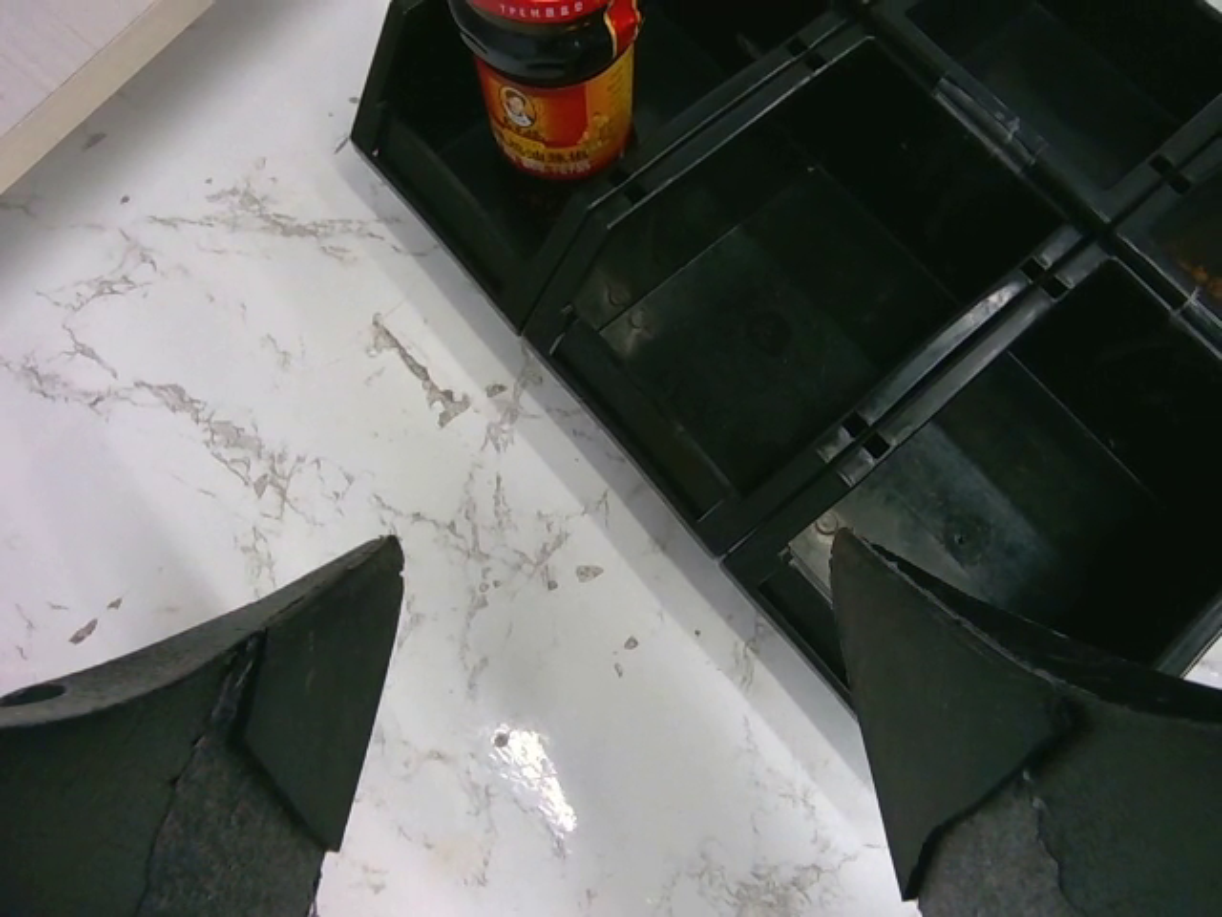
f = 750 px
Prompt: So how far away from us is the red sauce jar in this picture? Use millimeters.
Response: 247

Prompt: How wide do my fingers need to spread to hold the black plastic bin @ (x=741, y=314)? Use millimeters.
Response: 119

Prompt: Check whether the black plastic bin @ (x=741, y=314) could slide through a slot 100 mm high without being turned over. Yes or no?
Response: yes

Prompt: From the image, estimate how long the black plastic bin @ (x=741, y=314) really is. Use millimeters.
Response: 176

